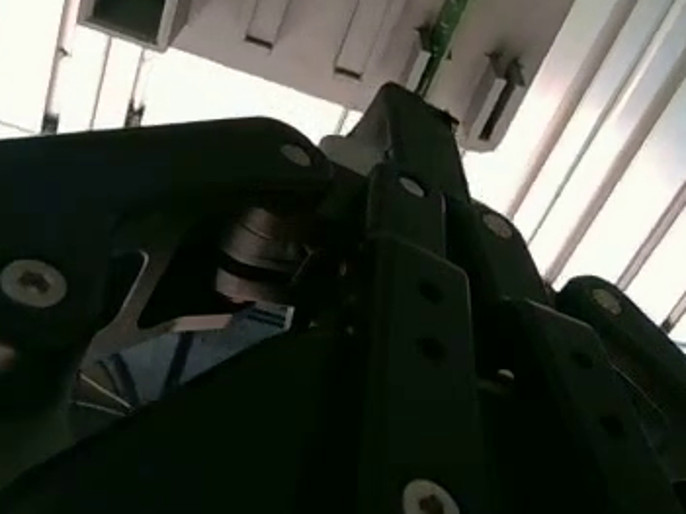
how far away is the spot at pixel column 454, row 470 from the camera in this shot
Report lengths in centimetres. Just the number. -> 7.4
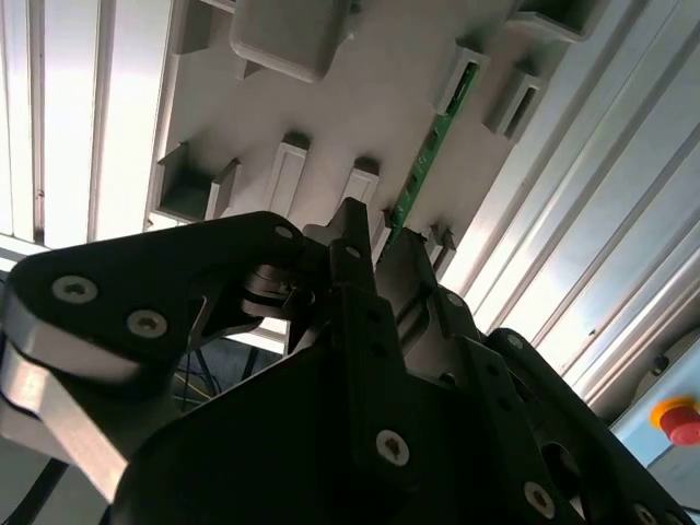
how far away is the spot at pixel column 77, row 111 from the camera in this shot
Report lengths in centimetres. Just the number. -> 27.6
